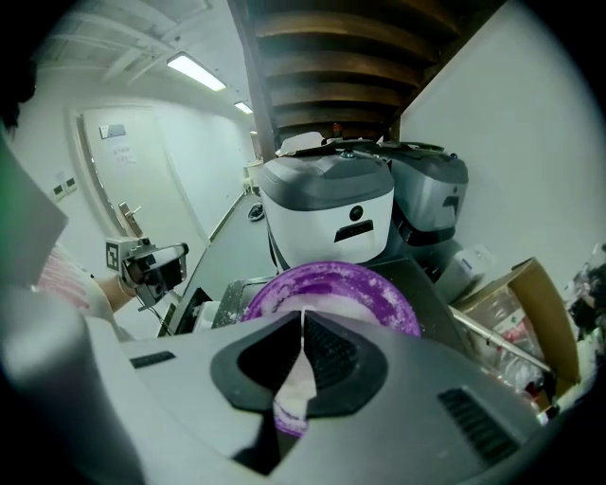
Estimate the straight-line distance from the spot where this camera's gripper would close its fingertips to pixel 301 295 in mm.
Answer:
89

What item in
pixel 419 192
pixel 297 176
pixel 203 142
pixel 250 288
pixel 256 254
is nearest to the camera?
pixel 250 288

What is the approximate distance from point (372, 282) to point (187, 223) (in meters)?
2.318

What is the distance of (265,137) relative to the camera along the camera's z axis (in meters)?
1.195

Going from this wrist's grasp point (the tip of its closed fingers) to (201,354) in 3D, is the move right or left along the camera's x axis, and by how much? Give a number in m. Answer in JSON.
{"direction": "left", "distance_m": 0.035}

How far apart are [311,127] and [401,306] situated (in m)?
1.698

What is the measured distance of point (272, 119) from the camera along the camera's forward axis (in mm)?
1025

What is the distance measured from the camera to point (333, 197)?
15.41 inches

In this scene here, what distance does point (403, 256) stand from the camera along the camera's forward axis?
14.05 inches

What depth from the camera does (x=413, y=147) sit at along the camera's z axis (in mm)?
574

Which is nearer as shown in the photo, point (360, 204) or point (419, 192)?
point (360, 204)

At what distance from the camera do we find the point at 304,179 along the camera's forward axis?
0.376 meters

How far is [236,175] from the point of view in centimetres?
349.2

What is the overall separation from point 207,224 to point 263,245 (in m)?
1.200

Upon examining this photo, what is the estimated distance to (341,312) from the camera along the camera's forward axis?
18.2 cm

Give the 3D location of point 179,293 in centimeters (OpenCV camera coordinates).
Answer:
(-150.7, 65.9, 135.8)

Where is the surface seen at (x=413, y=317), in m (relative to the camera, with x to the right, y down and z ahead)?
(0.101, 0.072, 0.101)

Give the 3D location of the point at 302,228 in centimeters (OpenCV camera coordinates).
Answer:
(-0.1, -3.3, 44.3)

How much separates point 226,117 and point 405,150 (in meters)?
4.336

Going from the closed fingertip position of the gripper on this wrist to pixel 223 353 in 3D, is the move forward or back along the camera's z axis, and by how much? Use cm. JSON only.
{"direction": "back", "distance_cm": 6.1}

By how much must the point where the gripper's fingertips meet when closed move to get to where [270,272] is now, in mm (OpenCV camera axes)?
(-345, 306, 1399)

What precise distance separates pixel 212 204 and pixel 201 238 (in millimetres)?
757

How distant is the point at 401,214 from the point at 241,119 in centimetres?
548.2

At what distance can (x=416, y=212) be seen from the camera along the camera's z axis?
65.4 centimetres

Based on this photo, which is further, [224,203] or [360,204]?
[224,203]

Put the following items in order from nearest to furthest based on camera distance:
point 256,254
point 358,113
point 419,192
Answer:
point 419,192
point 358,113
point 256,254

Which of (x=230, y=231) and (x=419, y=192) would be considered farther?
(x=230, y=231)
